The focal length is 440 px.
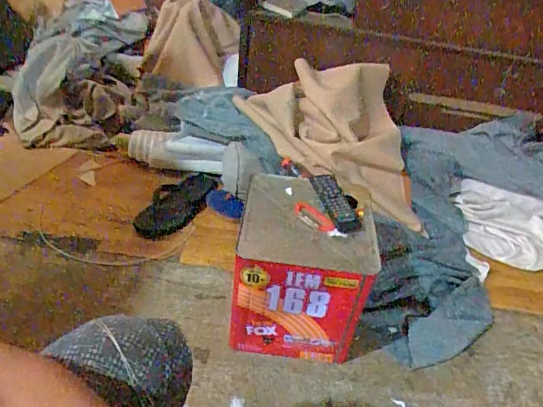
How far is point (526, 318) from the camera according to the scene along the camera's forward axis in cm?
93.2

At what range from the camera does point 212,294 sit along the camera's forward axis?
894 millimetres

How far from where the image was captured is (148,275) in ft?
3.014

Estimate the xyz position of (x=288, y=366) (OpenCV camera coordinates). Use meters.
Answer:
(0.031, 0.289, 0.782)

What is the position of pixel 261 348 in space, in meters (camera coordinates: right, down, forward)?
(-0.018, 0.259, 0.790)

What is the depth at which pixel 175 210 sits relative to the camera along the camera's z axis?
107.2cm

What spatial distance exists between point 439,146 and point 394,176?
0.643 ft

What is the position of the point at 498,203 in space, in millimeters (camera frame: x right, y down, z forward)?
(588, -1, 1142)

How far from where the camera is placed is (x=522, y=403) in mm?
783

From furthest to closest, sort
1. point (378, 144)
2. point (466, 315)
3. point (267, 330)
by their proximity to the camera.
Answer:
1. point (378, 144)
2. point (466, 315)
3. point (267, 330)

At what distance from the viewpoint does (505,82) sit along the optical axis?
3.588 ft

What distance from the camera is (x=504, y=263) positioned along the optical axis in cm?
105.4

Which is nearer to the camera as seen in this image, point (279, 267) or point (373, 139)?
point (279, 267)

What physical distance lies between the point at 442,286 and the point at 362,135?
1.261ft

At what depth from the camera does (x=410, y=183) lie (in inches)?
40.89

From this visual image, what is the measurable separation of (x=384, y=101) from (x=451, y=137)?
0.729 ft

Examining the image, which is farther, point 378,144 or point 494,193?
point 494,193

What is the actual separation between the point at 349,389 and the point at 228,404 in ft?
0.694

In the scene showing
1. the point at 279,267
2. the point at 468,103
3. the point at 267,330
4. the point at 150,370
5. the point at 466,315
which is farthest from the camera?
the point at 468,103

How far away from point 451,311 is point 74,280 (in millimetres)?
771

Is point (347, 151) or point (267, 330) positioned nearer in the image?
point (267, 330)

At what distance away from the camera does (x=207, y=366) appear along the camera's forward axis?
77.2cm

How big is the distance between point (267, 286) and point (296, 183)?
0.197 metres
